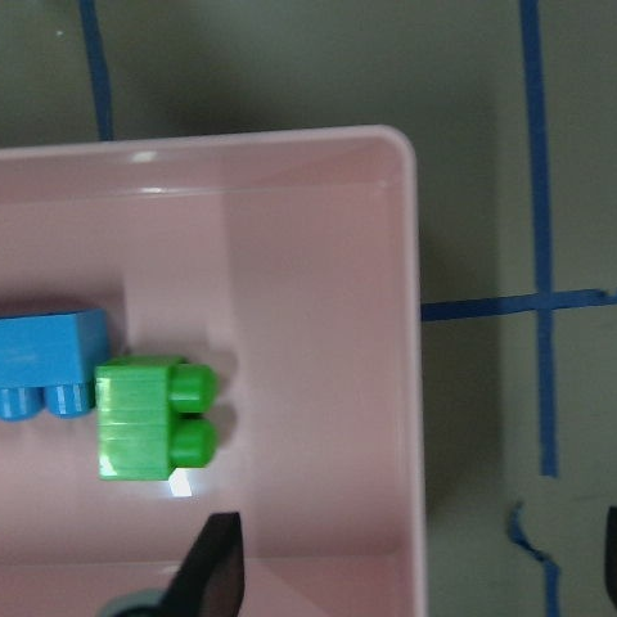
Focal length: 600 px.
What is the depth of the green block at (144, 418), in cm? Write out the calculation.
Real span ≈ 5.5 cm
Edge pixels: (98, 418), (202, 418)
Apparent span = 202 - 98 = 104 px
Depth = focal length × real span / apparent span = 600 × 5.5 / 104 = 31.7 cm
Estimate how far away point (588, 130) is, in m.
0.330
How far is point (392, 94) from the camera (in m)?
0.331
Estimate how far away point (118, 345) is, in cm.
34.8
